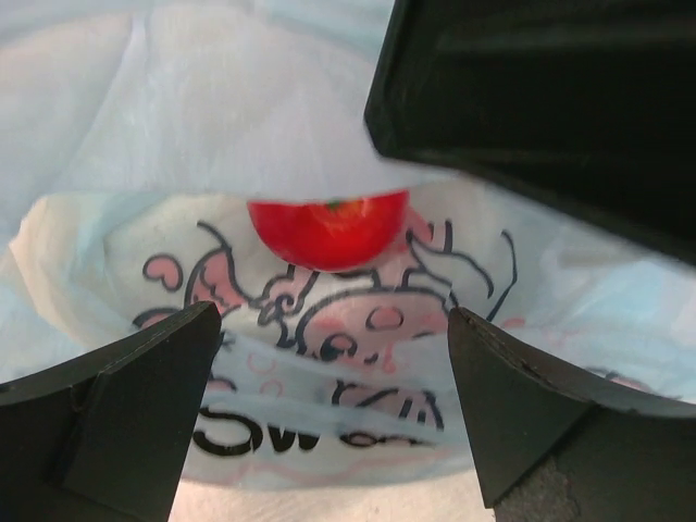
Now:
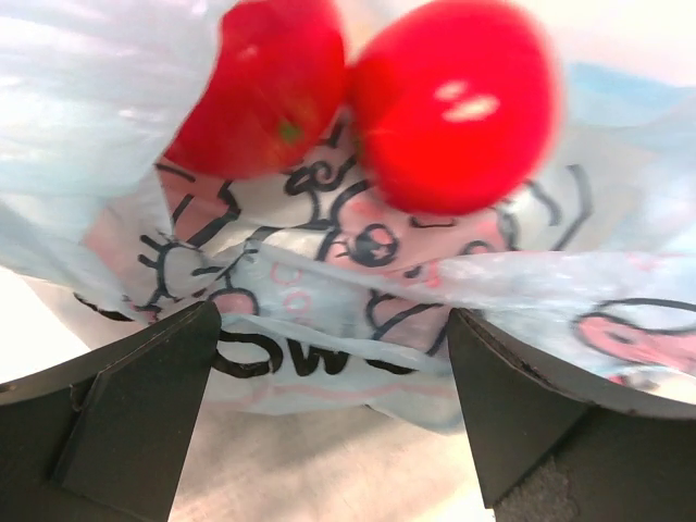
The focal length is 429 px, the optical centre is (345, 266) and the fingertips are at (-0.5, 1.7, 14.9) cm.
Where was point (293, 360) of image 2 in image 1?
[271, 438]
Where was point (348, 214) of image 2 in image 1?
[311, 330]
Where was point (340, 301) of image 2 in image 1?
[310, 390]
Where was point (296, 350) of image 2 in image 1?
[274, 430]
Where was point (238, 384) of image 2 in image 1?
[224, 463]
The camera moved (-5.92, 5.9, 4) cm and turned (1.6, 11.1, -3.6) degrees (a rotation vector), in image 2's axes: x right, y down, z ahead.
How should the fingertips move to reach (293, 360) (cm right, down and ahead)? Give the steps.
Match in image 1: (271, 438)
Lens distortion: small
Without the rotation = (271, 438) rotated by (-1.6, -11.1, 3.6) degrees = (168, 454)
Disparity in x = 168 - 293 = -125 px
Pixels from centre = 168 - 345 = -177 px
Depth = (focal length * move right - pixels from centre * move ahead) / disparity = (429 * (-5.92) - (-177) * 4) / (-125) = (-2539.68 - (-708)) / (-125) = -1831.68 / (-125) = 14.7 cm
Right of the camera = (x - centre x) * depth / focal length = (293 - 345) * 14.7 / 429 = -1.8 cm
Down from the camera = (y - centre y) * depth / focal length = (360 - 266) * 14.7 / 429 = 3.2 cm
From the fingertips = (right, down, depth) - fingertips = (-1.8, 3.2, 14.7) - (-0.5, 1.7, 14.9) = (-1.3, 1.5, -0.2) cm
Between the fingers? yes
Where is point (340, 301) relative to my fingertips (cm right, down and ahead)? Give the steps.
Match in image 1: (310, 390)
Lens distortion: small
Without the rotation = (310, 390) rotated by (-1.6, -11.1, 3.6) degrees = (215, 403)
Disparity in x = 215 - 340 = -125 px
Pixels from centre = 215 - 345 = -130 px
Depth = (focal length * move right - pixels from centre * move ahead) / disparity = (429 * (-5.92) - (-130) * 4) / (-125) = (-2539.68 - (-520)) / (-125) = -2019.68 / (-125) = 16.2 cm
Right of the camera = (x - centre x) * depth / focal length = (340 - 345) * 16.2 / 429 = -0.2 cm
Down from the camera = (y - centre y) * depth / focal length = (301 - 266) * 16.2 / 429 = 1.3 cm
From the fingertips = (right, down, depth) - fingertips = (-0.2, 1.3, 16.2) - (-0.5, 1.7, 14.9) = (0.3, -0.4, 1.3) cm
Between the fingers? maybe
